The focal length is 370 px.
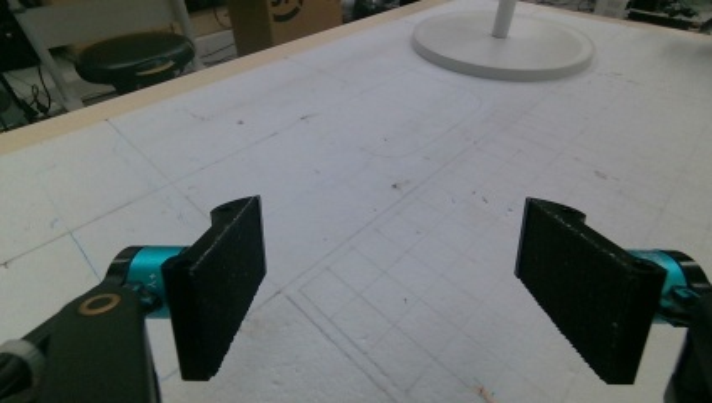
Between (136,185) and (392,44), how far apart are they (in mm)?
339

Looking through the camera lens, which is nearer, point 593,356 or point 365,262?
point 593,356

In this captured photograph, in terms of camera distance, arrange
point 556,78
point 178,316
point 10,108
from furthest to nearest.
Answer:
point 10,108 > point 556,78 > point 178,316

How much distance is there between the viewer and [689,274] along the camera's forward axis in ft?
0.238

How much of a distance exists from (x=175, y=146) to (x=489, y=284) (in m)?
0.252

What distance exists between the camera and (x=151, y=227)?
0.223m

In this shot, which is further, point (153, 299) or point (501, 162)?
point (501, 162)

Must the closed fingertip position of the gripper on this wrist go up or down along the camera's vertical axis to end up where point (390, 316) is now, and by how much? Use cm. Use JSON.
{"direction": "down", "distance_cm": 4.9}

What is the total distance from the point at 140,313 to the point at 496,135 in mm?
290

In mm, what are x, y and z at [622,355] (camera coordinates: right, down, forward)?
(51, 29, 69)

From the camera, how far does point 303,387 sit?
0.154 m

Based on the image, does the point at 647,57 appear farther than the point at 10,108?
No

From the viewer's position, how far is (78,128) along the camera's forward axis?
312 mm

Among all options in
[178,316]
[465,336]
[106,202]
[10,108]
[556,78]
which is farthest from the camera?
[10,108]

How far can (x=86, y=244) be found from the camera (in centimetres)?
21.4

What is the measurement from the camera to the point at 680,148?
0.921 feet

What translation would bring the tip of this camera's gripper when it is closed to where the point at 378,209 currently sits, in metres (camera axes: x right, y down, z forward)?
(0.005, -0.003, 0.121)

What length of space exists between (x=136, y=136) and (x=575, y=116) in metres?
0.376

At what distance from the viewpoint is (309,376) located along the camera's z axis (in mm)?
157

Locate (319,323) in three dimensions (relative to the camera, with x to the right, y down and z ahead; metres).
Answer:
(-0.018, 0.059, 0.176)

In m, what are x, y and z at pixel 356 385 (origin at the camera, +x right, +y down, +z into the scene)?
(0.000, 0.078, 0.154)

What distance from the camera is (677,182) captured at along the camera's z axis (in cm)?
25.1

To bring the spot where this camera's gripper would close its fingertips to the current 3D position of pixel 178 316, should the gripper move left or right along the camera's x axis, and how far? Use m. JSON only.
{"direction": "left", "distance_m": 0.043}

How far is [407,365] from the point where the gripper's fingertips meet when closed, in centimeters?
8.1

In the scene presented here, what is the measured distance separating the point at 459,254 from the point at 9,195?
0.299 metres

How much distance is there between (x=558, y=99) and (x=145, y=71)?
0.998 metres

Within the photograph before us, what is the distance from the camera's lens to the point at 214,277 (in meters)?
0.075
